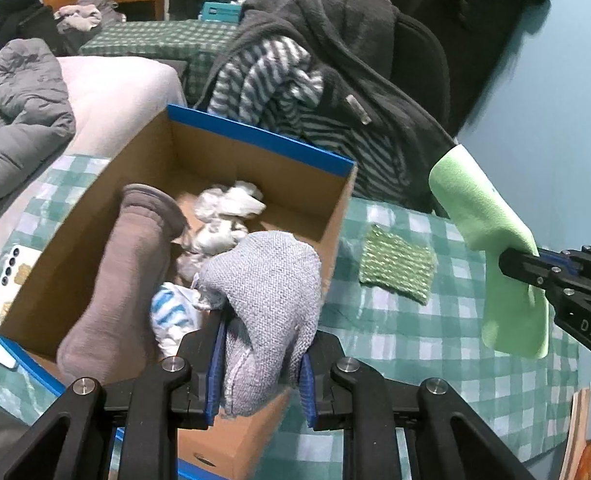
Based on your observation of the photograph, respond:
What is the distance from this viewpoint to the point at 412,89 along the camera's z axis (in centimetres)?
49.3

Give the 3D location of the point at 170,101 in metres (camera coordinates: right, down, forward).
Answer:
(-0.477, -0.542, 0.998)

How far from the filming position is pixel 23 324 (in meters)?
0.169

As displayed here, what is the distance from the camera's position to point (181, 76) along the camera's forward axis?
1267mm

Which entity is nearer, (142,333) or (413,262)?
(142,333)

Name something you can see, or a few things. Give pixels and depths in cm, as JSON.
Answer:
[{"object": "flat green knitted square", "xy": [398, 263], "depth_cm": 35.8}, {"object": "bunched grey knitted cloth", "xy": [267, 292], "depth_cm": 8.5}]

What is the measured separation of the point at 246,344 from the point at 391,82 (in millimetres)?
572

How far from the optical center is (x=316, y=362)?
0.085 m

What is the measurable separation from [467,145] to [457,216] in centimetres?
104.5

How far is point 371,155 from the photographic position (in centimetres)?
56.9

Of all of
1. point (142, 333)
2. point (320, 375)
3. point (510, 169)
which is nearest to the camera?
point (320, 375)

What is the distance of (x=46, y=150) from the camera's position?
1.930 feet

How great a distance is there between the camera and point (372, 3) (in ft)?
1.334

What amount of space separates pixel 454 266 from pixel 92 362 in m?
0.444

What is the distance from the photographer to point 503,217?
15.2 cm

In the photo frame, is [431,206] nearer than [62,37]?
Yes

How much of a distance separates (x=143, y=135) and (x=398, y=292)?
0.350 m

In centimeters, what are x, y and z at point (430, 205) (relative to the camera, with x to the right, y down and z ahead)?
(28.0, -6.7, 56.7)
